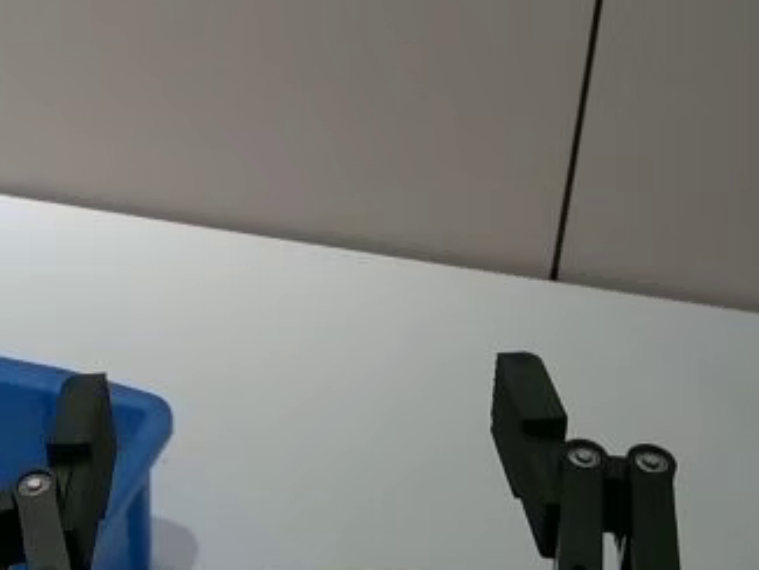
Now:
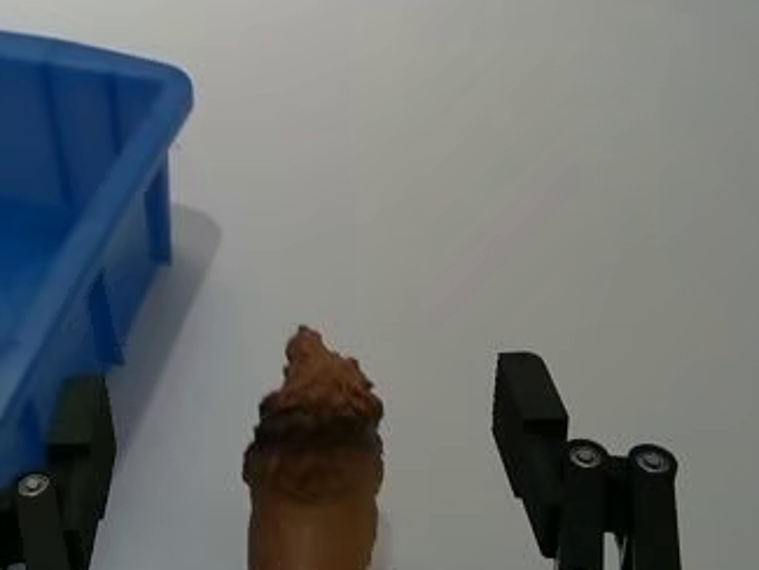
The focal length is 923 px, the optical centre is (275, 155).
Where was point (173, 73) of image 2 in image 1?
[157, 402]
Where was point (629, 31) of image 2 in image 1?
[584, 350]
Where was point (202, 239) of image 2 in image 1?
[180, 554]
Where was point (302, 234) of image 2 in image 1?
[274, 550]
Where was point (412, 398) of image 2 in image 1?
out of view
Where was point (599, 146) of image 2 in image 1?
hidden
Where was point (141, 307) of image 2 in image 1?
out of view
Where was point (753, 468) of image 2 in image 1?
out of view
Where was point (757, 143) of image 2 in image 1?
[703, 461]
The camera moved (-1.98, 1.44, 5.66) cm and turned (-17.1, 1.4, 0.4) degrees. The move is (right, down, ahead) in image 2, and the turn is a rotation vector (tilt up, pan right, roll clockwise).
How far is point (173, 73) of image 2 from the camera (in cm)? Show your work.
Match in image 1: (157, 402)
Lens distortion: small
Corrected for the turn = (157, 402) rotated by (17.1, -1.4, -0.4) degrees = (139, 122)
Disparity in y = 122 − 73 = 49 px
Pixels from centre = 122 − 155 = -33 px
Depth = (focal length × move down − pixels from centre × move ahead) ÷ disparity = (923 × 1.44 − (-33) × 5.66) ÷ 49 = (1329.12 − (-186.78)) ÷ 49 = 1515.9 ÷ 49 = 30.9 cm
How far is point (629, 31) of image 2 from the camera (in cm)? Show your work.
Match in image 1: (584, 350)
Lens distortion: small
Corrected for the turn = (584, 350) rotated by (17.1, -1.4, -0.4) degrees = (554, 69)
Disparity in x = 554 − 629 = -75 px
Pixels from centre = 554 − 275 = 279 px
Depth = (focal length × move right − pixels from centre × move ahead) ÷ disparity = (923 × (-1.98) − 279 × 5.66) ÷ (-75) = (-1827.54 − 1579.14) ÷ (-75) = -3406.68 ÷ (-75) = 45.4 cm
